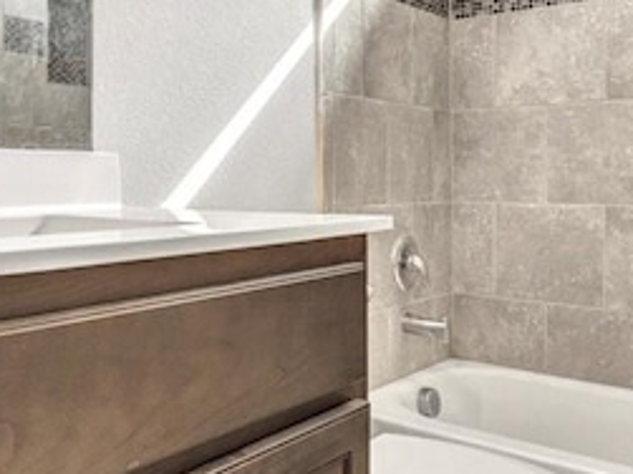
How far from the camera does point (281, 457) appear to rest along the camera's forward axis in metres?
0.95

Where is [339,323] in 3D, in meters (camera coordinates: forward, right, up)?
(1.08, 0.02, -0.11)

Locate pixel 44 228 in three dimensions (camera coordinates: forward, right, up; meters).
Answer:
(1.15, -0.40, 0.01)

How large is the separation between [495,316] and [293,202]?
978mm

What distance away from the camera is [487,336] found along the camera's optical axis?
2.72m

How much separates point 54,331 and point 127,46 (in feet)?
3.14

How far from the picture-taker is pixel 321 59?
6.60 ft

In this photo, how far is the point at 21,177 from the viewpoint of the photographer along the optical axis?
1257 mm

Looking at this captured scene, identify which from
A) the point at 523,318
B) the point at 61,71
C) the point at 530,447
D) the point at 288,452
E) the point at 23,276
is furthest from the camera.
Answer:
the point at 523,318

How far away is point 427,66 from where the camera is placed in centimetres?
257

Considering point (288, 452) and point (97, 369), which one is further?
point (288, 452)

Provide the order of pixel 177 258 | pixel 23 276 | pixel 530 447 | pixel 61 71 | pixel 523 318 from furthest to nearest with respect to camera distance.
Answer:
pixel 523 318 → pixel 530 447 → pixel 61 71 → pixel 177 258 → pixel 23 276

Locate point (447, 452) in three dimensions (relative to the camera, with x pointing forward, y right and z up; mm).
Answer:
(1822, 250, -441)

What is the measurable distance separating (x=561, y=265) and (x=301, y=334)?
1.75m

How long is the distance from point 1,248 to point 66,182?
752 mm

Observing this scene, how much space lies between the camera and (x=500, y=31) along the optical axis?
8.65ft

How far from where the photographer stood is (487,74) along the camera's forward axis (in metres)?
2.66

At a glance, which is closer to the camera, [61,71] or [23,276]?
[23,276]

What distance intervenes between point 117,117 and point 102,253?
837 millimetres

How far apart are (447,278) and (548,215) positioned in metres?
0.36

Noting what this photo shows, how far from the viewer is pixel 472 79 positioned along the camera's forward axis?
8.83ft

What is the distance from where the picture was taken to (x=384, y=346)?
234cm

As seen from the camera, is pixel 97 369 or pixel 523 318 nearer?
pixel 97 369
